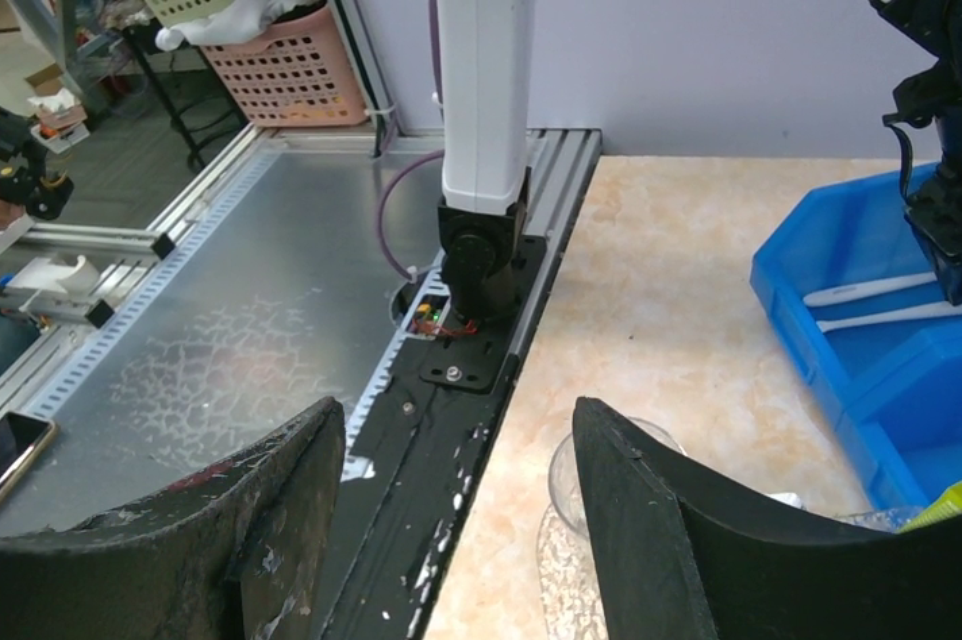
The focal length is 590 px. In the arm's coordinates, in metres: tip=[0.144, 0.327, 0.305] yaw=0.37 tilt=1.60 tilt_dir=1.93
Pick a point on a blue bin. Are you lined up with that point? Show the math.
Blue bin: pixel (932, 385)
Spot straight below the gripper: below the image
Error right in the image ≈ 0.240 m
Error up in the image ≈ 0.116 m
Image right, in the arm's axes = (cos(yaw), sin(yaw)) = (cos(0.37), sin(0.37)) = (0.932, 0.362)
Image up, in the arm's axes = (-sin(yaw), cos(yaw)) = (-0.362, 0.932)
Move = error right × image right + error up × image up = 0.240 × (0.932, 0.362) + 0.116 × (-0.362, 0.932) = (0.182, 0.195) m
Target = tip + move = (0.144, 0.327) + (0.182, 0.195) = (0.326, 0.522) m
Distance to move = √(0.182² + 0.195²) = 0.267 m
Lined up (within 0.02 m)? 0.267 ≥ 0.02, so no
